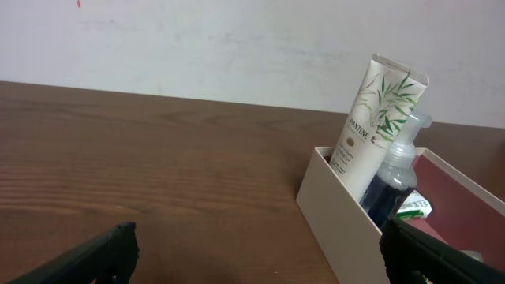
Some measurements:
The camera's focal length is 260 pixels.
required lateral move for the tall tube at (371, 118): right
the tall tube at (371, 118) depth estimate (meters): 0.248
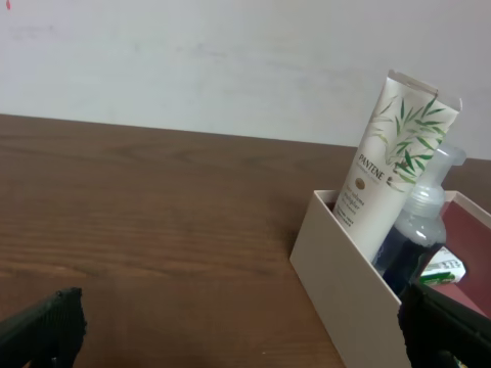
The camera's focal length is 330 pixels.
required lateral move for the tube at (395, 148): right
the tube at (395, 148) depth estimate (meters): 0.242
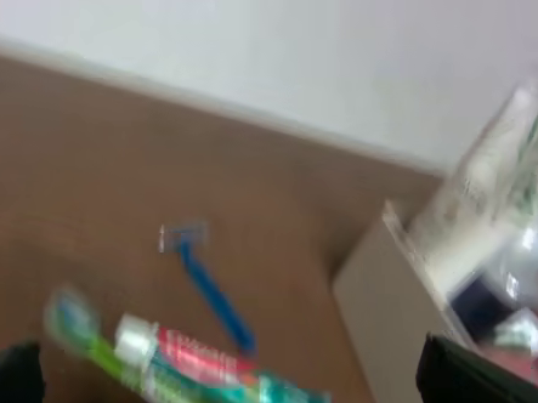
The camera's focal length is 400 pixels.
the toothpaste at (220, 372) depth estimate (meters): 0.246
